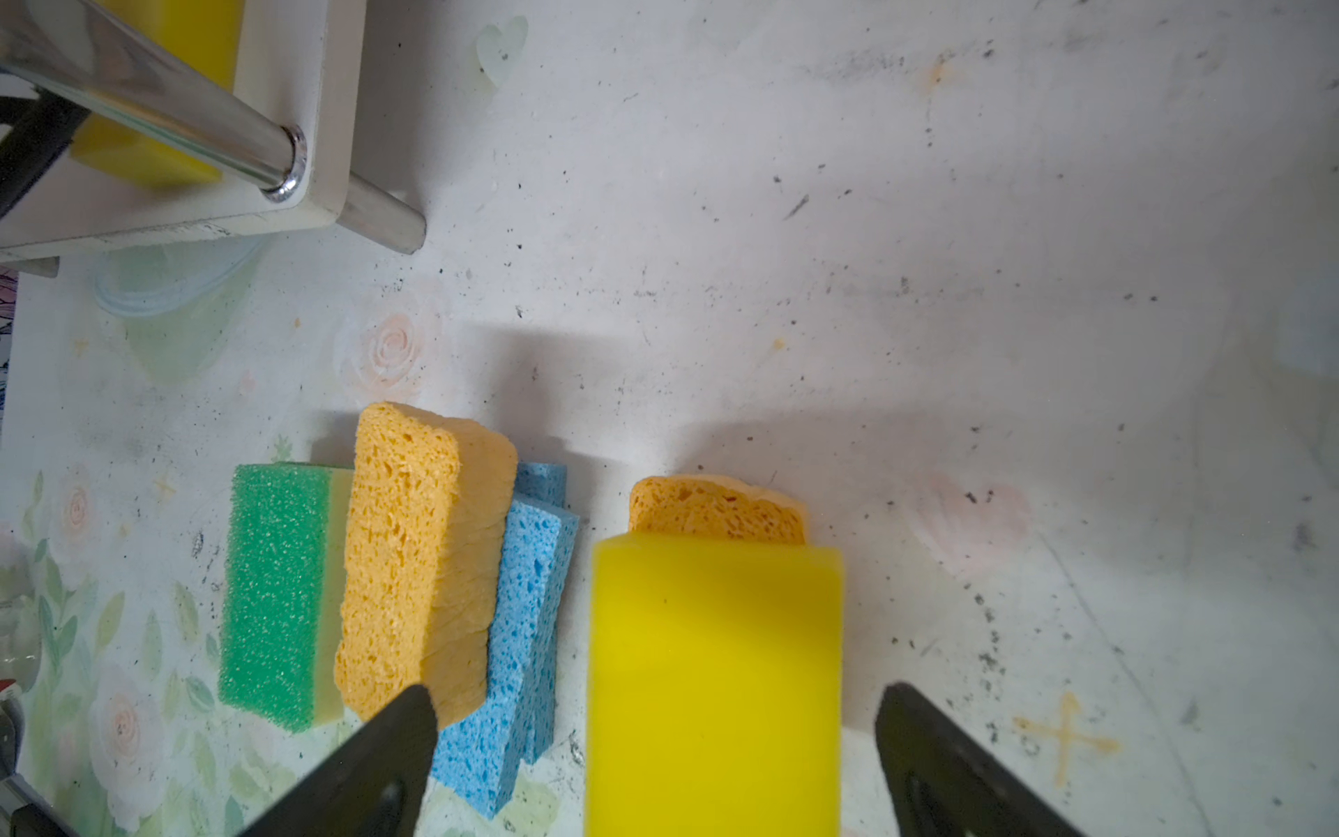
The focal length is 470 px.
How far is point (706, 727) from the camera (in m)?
0.125
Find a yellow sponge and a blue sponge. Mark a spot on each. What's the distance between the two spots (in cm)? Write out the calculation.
Yellow sponge: pixel (434, 469), depth ~ 16.7 cm
Blue sponge: pixel (481, 745), depth ~ 19.2 cm
Difference in the image plane ~ 10.8 cm
Depth difference = 19.2 - 16.7 = 2.5 cm
Total distance = sqrt(difference in the image plane**2 + depth difference**2) = sqrt(10.8**2 + 2.5**2) = 11.1 cm
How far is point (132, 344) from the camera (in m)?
0.373
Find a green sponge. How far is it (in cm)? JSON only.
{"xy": [290, 501], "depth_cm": 22.5}
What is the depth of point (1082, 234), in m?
0.149
